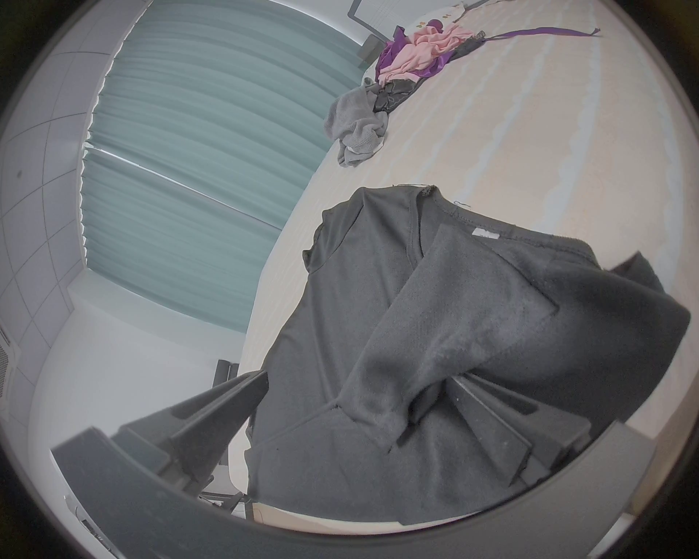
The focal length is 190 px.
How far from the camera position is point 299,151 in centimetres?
130.6

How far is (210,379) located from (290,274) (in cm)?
219.1

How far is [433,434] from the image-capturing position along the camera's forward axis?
0.08 metres

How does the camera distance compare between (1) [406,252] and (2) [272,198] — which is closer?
(1) [406,252]

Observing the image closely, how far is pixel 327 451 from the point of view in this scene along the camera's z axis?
0.14m

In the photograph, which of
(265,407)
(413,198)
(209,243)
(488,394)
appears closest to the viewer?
(488,394)

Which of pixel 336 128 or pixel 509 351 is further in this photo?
pixel 336 128

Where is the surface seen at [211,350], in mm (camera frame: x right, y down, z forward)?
(-1701, 875, 1925)

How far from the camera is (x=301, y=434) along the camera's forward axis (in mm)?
185

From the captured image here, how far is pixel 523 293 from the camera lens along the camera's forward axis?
0.243 ft

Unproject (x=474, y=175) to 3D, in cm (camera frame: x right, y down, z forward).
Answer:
(10.7, -8.8, 13.0)

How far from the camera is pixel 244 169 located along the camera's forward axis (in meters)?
1.29

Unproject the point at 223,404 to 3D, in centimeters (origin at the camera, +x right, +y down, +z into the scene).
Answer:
(-4.6, 4.6, 5.3)

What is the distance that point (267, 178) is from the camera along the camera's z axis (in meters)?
1.38

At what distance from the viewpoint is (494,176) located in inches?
4.46

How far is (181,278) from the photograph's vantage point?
172.7cm

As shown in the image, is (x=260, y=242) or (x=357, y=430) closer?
(x=357, y=430)

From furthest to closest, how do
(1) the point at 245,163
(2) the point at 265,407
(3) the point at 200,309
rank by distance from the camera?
(3) the point at 200,309, (1) the point at 245,163, (2) the point at 265,407

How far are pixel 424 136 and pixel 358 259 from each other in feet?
0.65

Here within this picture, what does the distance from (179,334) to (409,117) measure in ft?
9.11

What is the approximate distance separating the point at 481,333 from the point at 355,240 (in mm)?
195

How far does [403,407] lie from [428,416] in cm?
1.6

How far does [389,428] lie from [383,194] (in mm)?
239
